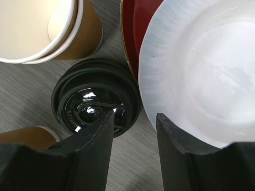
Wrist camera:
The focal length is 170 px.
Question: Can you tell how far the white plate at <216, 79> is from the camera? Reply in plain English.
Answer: The depth is 18.9cm.

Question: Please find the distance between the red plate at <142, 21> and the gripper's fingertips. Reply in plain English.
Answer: My estimate: 11.6cm.

